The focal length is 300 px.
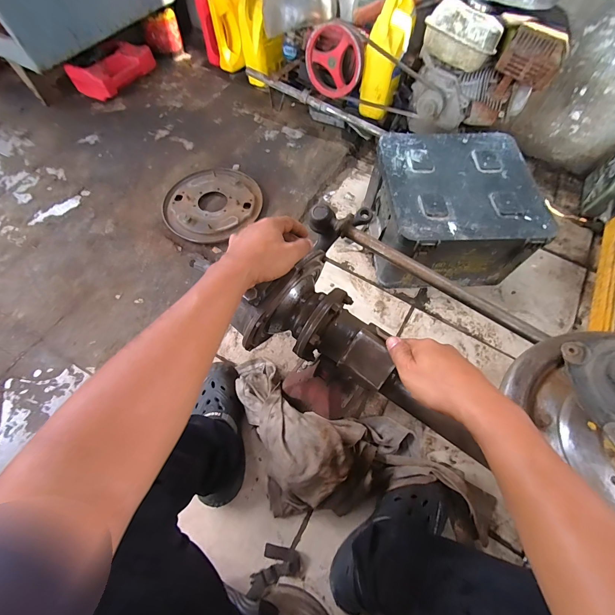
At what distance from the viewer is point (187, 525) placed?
0.577m

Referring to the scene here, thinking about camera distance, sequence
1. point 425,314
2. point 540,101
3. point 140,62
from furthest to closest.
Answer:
point 140,62 → point 540,101 → point 425,314

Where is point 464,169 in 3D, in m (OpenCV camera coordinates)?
(0.398, -0.351, 0.755)

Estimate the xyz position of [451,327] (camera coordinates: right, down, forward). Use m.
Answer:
(0.388, 0.053, 0.807)

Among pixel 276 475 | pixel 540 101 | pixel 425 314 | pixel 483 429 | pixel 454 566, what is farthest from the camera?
pixel 540 101

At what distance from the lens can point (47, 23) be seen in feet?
2.579

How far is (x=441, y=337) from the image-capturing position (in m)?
0.791

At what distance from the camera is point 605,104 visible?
2.821ft

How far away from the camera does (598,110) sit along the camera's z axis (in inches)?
34.63

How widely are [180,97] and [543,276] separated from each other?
4.480 ft

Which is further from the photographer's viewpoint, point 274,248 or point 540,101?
point 540,101

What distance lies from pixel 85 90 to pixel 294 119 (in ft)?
2.307

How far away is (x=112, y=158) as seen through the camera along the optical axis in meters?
0.975

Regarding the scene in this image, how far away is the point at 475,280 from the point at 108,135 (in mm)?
1270

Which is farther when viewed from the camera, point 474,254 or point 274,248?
point 474,254

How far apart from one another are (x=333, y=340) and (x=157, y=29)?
4.420 ft

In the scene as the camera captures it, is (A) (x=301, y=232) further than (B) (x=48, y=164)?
No

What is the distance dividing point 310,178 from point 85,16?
2.511 feet

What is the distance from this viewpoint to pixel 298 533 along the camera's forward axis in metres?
0.589

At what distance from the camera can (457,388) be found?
27.4cm

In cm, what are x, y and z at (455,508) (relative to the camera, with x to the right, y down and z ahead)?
(29.5, 40.1, 59.6)

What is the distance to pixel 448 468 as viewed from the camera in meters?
0.612

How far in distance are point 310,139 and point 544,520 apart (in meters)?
1.145
